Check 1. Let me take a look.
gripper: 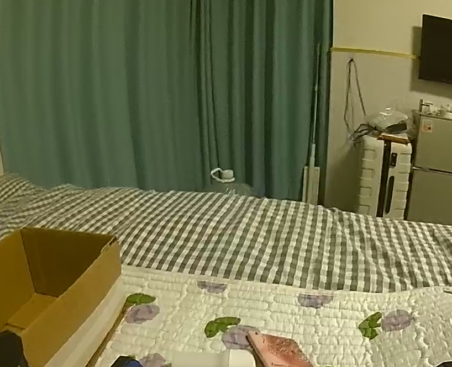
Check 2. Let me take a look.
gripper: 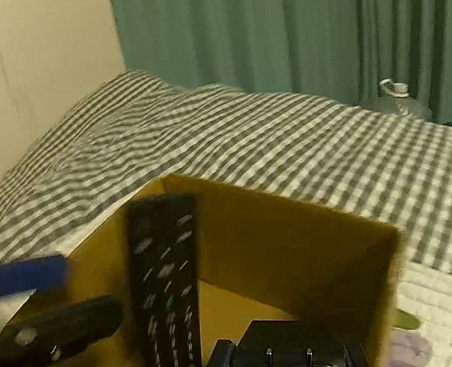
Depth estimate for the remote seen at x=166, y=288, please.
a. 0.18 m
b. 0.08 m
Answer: a
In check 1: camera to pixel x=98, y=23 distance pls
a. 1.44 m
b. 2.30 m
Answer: a
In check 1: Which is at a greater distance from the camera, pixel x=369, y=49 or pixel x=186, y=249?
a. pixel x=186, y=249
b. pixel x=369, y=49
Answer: b
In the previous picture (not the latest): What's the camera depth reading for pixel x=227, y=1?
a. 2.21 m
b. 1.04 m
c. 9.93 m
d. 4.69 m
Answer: a
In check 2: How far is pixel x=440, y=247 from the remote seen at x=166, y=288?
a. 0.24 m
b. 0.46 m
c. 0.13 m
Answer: a
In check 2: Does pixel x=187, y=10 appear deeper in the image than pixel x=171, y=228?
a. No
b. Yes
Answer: b
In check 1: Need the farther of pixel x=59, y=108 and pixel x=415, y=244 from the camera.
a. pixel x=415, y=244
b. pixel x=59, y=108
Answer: b
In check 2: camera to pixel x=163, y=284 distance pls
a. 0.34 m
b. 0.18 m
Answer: b
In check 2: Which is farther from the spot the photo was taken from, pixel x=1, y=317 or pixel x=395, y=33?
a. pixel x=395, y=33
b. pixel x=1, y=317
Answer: a
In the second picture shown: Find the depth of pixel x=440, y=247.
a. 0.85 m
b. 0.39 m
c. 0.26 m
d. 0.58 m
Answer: c
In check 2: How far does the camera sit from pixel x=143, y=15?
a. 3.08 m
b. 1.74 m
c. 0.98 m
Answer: c
